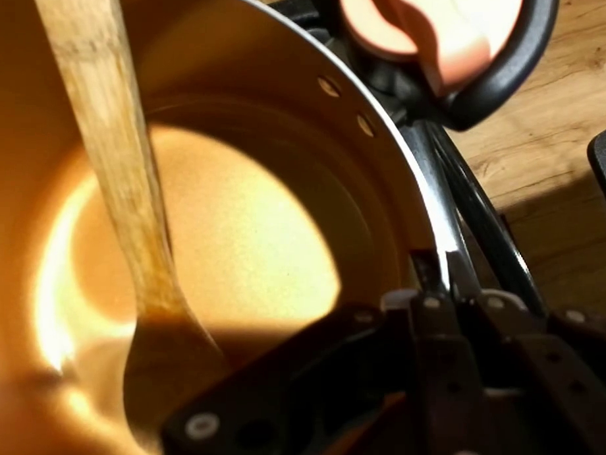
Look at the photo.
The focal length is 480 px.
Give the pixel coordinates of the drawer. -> not visible
